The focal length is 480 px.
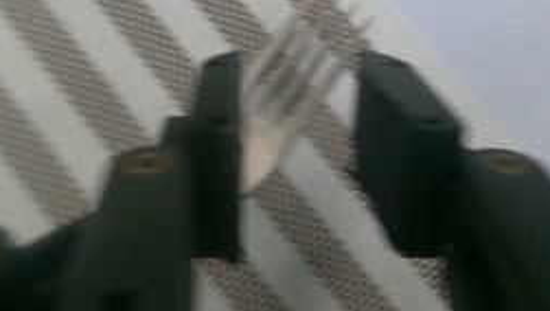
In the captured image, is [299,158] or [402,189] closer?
[402,189]

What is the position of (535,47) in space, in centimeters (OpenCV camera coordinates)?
(8.3, -3.4, 15.0)

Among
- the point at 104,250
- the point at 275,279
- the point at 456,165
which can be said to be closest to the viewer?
the point at 104,250

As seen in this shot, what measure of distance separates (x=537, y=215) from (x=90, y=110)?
4.30 inches

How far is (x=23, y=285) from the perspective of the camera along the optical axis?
6.1 cm

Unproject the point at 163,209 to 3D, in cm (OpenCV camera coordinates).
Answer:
(-1.6, 0.7, 6.6)

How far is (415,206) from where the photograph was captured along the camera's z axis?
0.083m

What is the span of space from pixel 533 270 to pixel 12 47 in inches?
5.25

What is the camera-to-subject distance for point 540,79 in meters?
0.148

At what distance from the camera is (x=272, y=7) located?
0.140 metres

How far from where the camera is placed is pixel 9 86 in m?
0.128

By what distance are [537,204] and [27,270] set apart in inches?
2.80

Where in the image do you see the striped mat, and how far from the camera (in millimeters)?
[5, 95], 127 millimeters

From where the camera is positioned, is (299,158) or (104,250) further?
(299,158)

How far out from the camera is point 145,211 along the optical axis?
0.217 feet

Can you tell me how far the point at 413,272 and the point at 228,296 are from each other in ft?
0.167

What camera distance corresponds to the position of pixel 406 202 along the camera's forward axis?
83 mm

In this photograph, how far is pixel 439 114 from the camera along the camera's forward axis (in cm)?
8.2
